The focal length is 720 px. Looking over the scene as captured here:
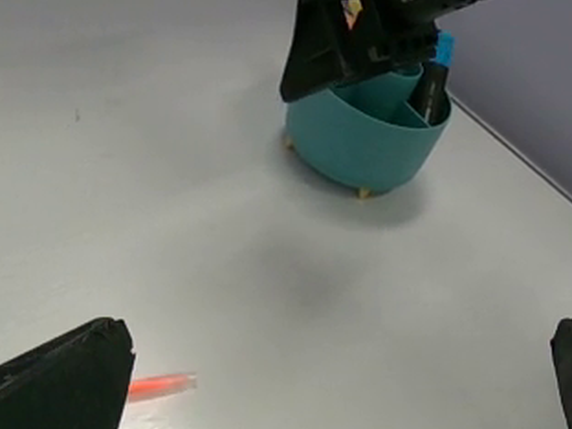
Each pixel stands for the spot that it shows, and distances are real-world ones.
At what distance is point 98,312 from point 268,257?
149 millimetres

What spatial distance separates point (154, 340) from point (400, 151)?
0.925 feet

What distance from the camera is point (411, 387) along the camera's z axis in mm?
540

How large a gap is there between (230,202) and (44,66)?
0.218 metres

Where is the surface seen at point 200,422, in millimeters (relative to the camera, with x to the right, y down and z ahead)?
(-55, 135, 467)

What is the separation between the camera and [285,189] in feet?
2.190

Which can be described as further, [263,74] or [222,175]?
[263,74]

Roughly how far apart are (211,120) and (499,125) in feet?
1.374

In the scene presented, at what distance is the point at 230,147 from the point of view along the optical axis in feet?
2.256

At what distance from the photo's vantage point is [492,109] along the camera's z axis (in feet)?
3.063

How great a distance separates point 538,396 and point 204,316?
0.931ft

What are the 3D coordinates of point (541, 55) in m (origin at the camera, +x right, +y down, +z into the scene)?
(0.315, -0.196, 0.865)

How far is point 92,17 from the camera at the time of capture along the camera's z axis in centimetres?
77.3

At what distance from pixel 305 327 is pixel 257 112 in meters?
0.272

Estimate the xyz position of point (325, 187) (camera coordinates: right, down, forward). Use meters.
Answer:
(0.039, -0.025, 0.689)

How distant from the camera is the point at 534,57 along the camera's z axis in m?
0.872

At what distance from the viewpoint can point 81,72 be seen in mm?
699

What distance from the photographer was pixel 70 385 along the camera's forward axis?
125 mm

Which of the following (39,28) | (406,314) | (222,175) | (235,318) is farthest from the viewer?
(39,28)

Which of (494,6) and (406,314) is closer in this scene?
(406,314)

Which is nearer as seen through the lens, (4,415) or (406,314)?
(4,415)

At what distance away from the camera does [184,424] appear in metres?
0.463

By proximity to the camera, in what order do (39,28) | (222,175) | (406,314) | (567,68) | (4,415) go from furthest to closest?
(567,68) > (39,28) > (222,175) > (406,314) > (4,415)
